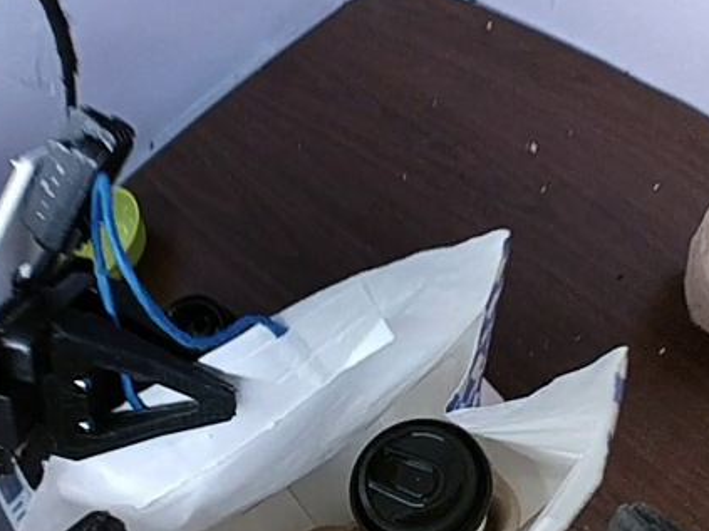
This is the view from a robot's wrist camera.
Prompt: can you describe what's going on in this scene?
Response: a black gripper on the left is by an open white paper bag on a dark brown wooden surface. a cup with a black lid sits in the bag, and a round yellow-green object is partly hidden behind the gripper. there are small pale crumbs or specks scattered over the surface.

Prompt: Please report the distance between the lens and point (302, 325).
Response: 24.5 centimetres.

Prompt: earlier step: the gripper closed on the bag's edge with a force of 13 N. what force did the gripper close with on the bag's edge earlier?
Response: it closed with a force of 13 N.

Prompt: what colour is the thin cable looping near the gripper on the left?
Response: the cable is blue.

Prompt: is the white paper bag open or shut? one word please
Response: open

Prompt: Work out how far the spot at (419, 486) is from the camera's viewpoint.
Response: 31.9 centimetres.

Prompt: which is deeper point (217, 307) or point (639, 91)
Response: Point (639, 91).

